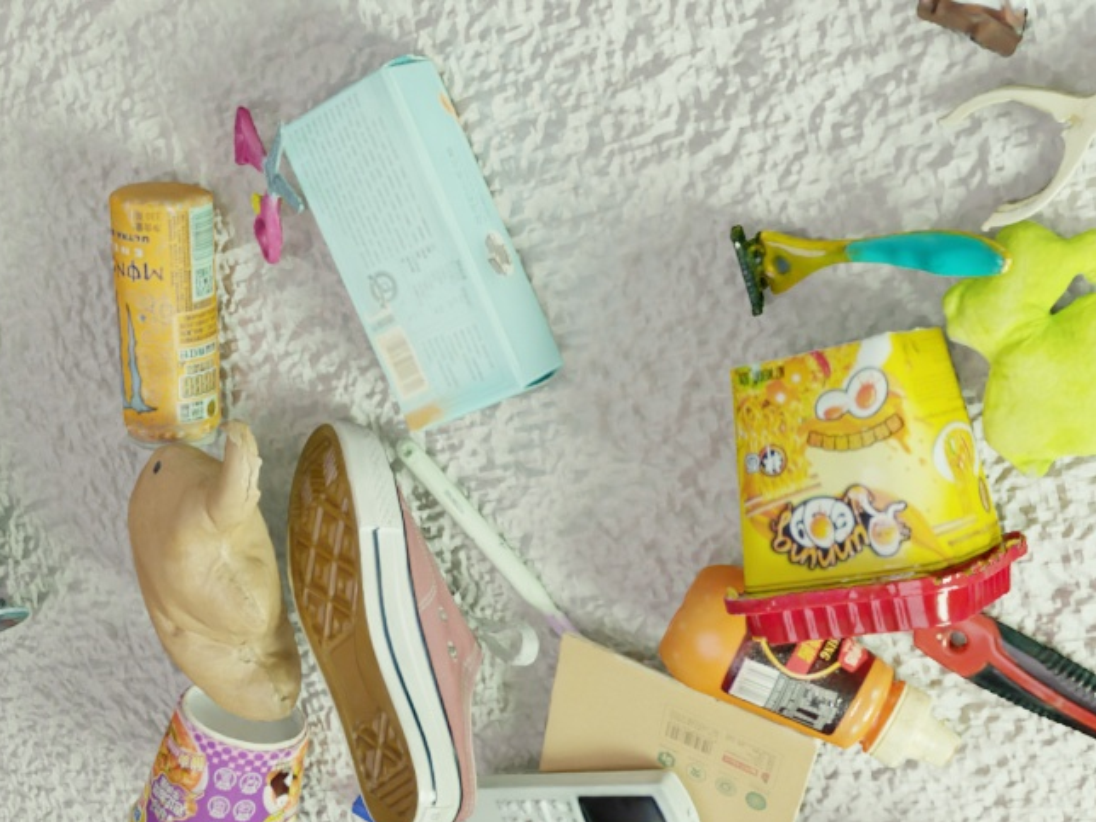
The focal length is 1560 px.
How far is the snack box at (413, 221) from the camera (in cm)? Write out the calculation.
Endpoints: (337, 92), (492, 405)
Actual span ~ 17.8 cm
Span in pixels = sqrt((492 - 337)**2 + (405 - 92)**2) = 349 px
Depth = focal length * actual span / span in pixels = 1560 * 17.8 / 349 = 79.6 cm
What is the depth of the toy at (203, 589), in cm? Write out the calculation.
Endpoints: (184, 443), (240, 717)
Actual span ~ 15.9 cm
Span in pixels = sqrt((240 - 184)**2 + (717 - 443)**2) = 280 px
Depth = focal length * actual span / span in pixels = 1560 * 15.9 / 280 = 88.6 cm
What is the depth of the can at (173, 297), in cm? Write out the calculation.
Endpoints: (161, 181), (173, 442)
Actual span ~ 15.0 cm
Span in pixels = sqrt((173 - 161)**2 + (442 - 181)**2) = 261 px
Depth = focal length * actual span / span in pixels = 1560 * 15.0 / 261 = 89.7 cm
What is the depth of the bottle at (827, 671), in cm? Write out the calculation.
Endpoints: (681, 603), (947, 763)
Actual span ~ 15.3 cm
Span in pixels = sqrt((947 - 681)**2 + (763 - 603)**2) = 310 px
Depth = focal length * actual span / span in pixels = 1560 * 15.3 / 310 = 77.0 cm
